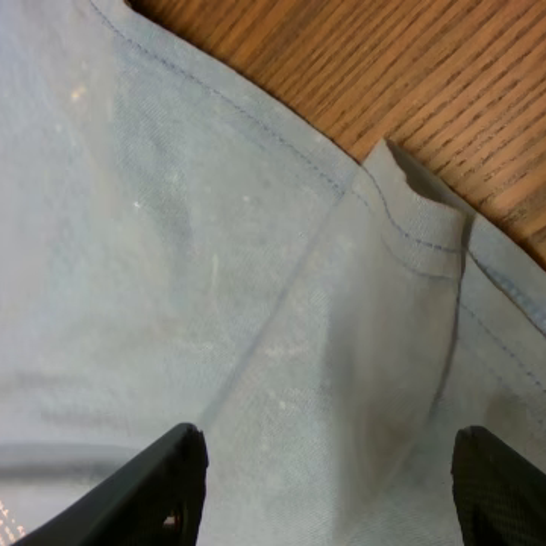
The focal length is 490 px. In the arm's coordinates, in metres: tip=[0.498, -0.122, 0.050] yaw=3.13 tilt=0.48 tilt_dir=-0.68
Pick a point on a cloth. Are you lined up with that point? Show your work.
Cloth: pixel (138, 266)
Going straight down, the gripper lands at: (388, 377)
Offset right in the picture ≈ -0.099 m
Offset up in the picture ≈ 0.024 m
Picture right, in the arm's axes = (cos(yaw), sin(yaw)) = (cos(3.13), sin(3.13)) = (-1.000, 0.012)
Picture up, in the arm's axes = (-sin(yaw), cos(yaw)) = (-0.012, -1.000)
Move = offset right × picture right + offset up × picture up = -0.099 × (-1.000, 0.012) + 0.024 × (-0.012, -1.000) = (0.099, -0.025) m
New position = tip + move = (0.498, -0.122) + (0.099, -0.025) = (0.597, -0.147) m
Distance to move = √(0.099² + (-0.025)²) = 0.102 m
Lined up (within 0.02 m)? 0.102 ≥ 0.02, so no
